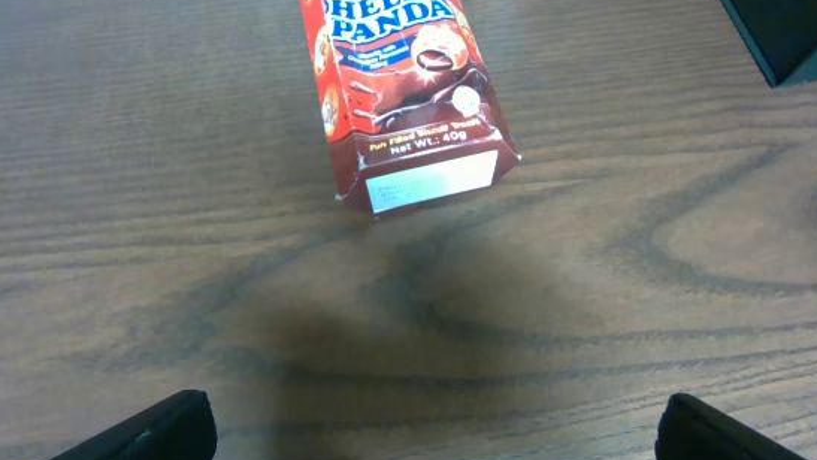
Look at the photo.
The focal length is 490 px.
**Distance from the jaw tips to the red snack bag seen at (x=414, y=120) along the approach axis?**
4.9 inches

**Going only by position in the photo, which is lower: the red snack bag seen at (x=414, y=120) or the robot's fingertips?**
the robot's fingertips

